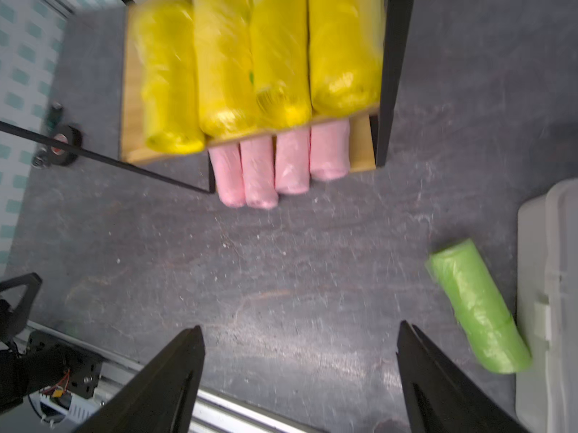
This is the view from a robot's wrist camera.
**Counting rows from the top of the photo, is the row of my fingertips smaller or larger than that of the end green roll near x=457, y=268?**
Larger.

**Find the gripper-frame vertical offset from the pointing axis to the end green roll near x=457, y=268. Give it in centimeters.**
Down: 9.8 cm.

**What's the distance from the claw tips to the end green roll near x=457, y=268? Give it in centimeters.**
26.9 cm.

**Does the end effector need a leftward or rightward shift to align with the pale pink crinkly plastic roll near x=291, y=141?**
Left.

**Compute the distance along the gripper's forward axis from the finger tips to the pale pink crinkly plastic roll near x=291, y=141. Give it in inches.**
11.6 in.

